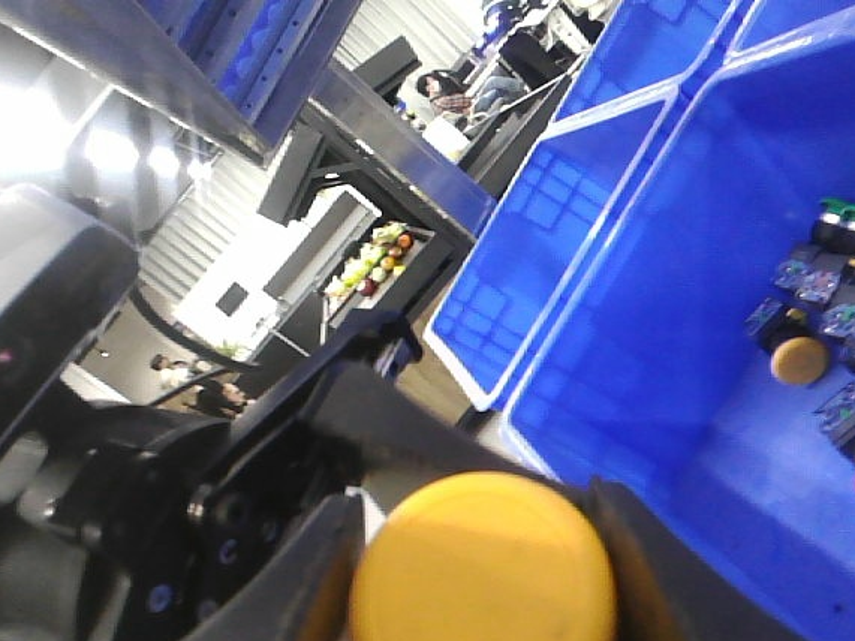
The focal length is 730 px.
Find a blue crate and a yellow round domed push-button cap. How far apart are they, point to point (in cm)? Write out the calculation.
Blue crate: at (649, 393), depth ≈ 58.8 cm
Yellow round domed push-button cap: at (485, 602), depth ≈ 9.1 cm
Offset across the image ≈ 14.0 cm
Depth offset = 58.8 − 9.1 = 49.7 cm
Straight-line distance = √(offset across the image² + depth offset²) = √(14.0² + 49.7²) = 51.6 cm
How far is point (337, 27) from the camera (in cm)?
94.7
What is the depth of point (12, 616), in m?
0.16
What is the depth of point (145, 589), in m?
0.15
